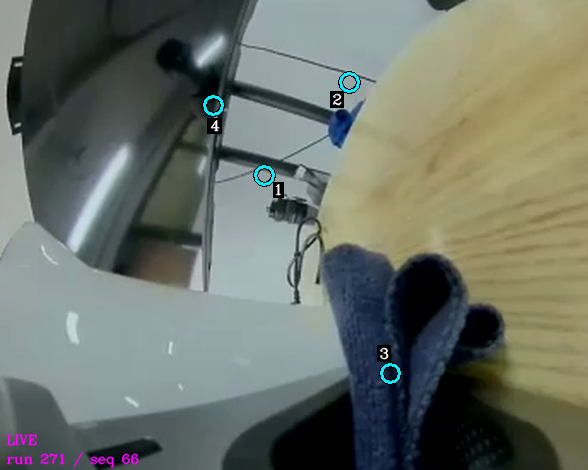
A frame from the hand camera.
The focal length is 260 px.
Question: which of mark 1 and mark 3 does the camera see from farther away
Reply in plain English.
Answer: I'd go with mark 1.

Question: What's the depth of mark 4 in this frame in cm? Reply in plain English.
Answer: About 67 centimetres from the camera.

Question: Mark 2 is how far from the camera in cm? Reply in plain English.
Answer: The camera is 112 centimetres from mark 2.

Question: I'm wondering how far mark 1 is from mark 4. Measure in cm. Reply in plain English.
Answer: They're about 48 centimetres apart.

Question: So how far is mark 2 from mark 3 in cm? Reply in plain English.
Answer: I'd say 132 centimetres.

